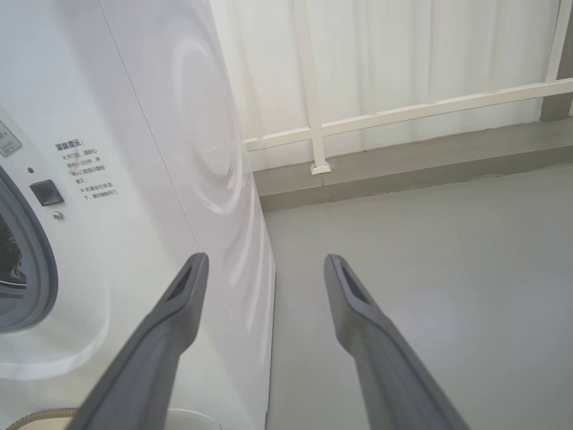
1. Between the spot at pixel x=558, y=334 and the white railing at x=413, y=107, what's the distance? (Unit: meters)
0.698 meters
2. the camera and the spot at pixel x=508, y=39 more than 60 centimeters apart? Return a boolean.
True
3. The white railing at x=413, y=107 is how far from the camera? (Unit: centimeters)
95.3 centimeters
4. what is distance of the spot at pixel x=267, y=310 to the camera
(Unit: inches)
22.5 inches
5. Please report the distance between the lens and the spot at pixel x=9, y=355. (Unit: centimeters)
35.1 centimeters
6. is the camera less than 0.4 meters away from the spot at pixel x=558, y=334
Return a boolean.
False
